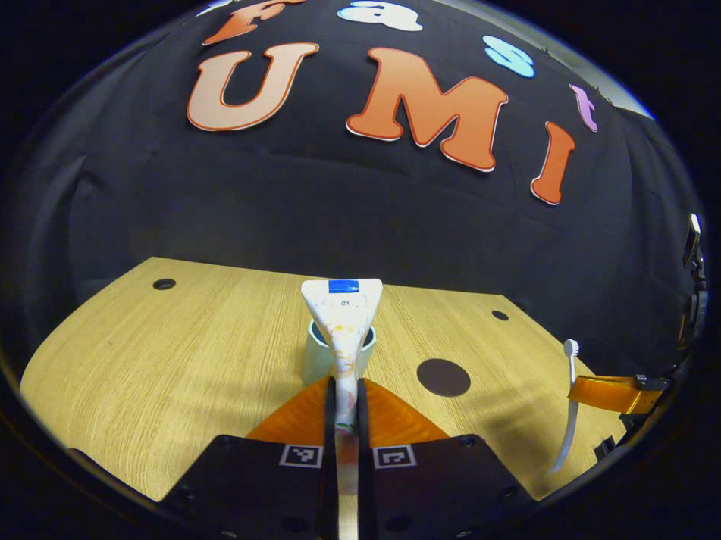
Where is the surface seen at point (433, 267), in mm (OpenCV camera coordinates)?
(196, -8, 632)

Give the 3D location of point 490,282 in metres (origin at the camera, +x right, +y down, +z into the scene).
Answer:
(0.410, 0.042, 0.682)

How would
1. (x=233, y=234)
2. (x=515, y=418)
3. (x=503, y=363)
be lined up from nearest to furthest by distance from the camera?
(x=515, y=418), (x=503, y=363), (x=233, y=234)

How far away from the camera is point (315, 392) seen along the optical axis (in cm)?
11.5

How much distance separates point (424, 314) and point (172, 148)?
0.773 metres

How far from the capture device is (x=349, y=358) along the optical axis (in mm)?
123

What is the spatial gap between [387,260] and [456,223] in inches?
8.25

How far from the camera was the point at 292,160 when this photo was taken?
0.456 metres

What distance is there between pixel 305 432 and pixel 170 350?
32.7 cm

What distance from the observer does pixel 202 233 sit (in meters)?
0.513

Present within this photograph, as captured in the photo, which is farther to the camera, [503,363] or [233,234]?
[233,234]

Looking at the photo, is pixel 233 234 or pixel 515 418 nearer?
pixel 515 418

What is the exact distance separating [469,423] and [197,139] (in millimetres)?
807

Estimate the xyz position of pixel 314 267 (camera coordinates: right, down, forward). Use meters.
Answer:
(-0.115, -0.007, 0.596)

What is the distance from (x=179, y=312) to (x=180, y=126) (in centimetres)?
50.6

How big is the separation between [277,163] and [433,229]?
40.1cm

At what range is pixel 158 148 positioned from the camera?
1.224 feet

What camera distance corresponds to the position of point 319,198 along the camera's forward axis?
50.7 cm

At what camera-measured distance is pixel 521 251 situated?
62.8cm

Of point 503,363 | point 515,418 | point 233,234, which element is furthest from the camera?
point 233,234

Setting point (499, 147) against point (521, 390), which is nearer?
point (521, 390)

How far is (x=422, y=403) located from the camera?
0.922ft

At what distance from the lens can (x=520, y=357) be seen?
407mm
